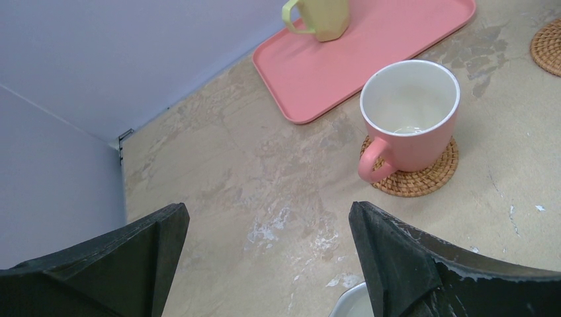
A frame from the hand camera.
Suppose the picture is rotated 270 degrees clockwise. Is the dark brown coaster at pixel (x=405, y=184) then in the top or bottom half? top
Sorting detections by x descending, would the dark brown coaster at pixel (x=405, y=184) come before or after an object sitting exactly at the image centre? before
